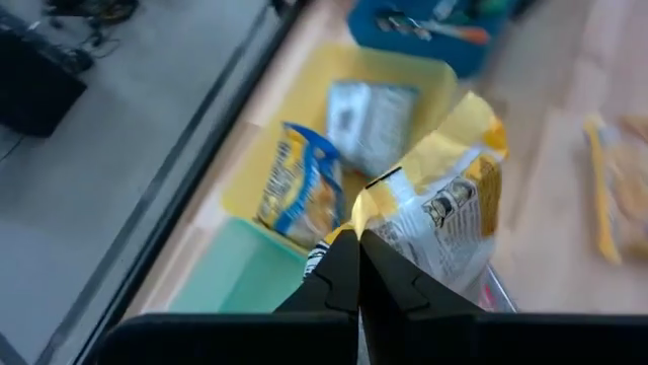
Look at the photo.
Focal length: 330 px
the point at (193, 61) z distance from camera (m) ... 2.26
closest between the point at (237, 161) and the point at (46, 248) ... point at (237, 161)
the point at (322, 123) distance from viewpoint (m) ... 0.46
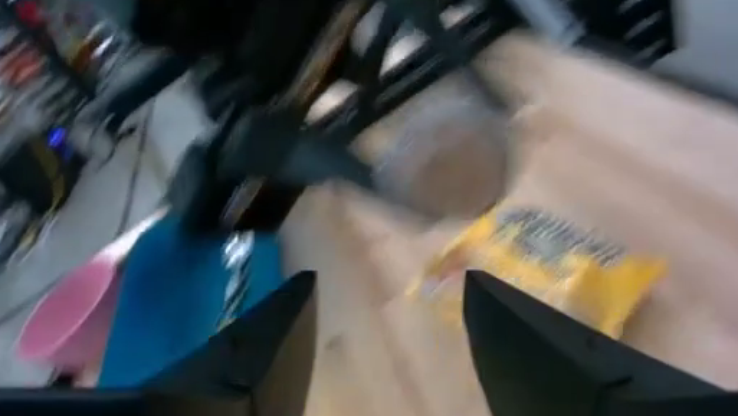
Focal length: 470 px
the point at (400, 151) z distance from camera (m) ... 0.14
closest between the point at (322, 28) and the point at (459, 45) ... point at (459, 45)
the point at (46, 281) distance from viewpoint (m) ... 3.27
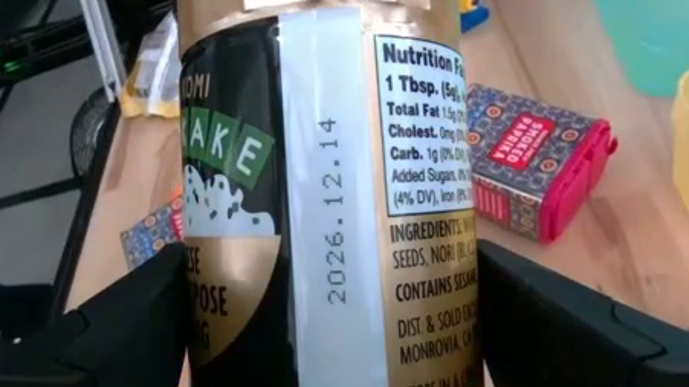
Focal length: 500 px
the point at (5, 369) z distance from camera (m) ... 0.05
closest between the point at (382, 156) and the point at (97, 46) ... point at (382, 156)
the point at (634, 37) distance from viewpoint (m) ... 0.32
